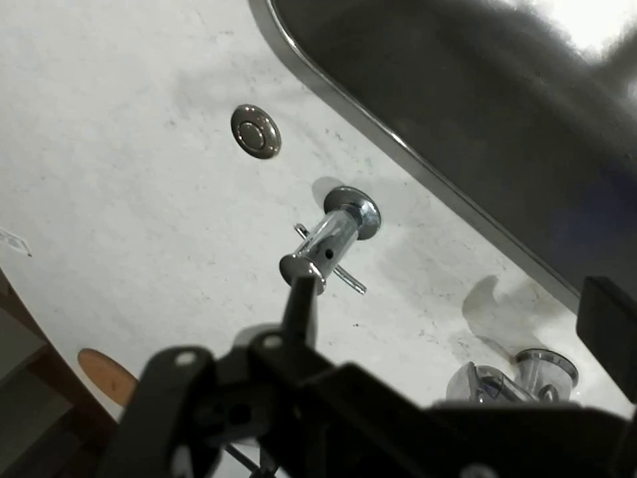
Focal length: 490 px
Between the surface at column 622, row 350 and the soap pump located at column 338, row 230, the more distant from the lens is the soap pump located at column 338, row 230.
The estimated depth of the surface at column 201, row 134 from the camera is 427 mm.
Between the surface at column 568, row 307 and the surface at column 77, row 348, the more distant from the lens is the surface at column 77, row 348.
Seen from the camera, the surface at column 352, row 27 lies at a depth of 378 mm.
Looking through the camera, the surface at column 187, row 192 is about 489 mm away.
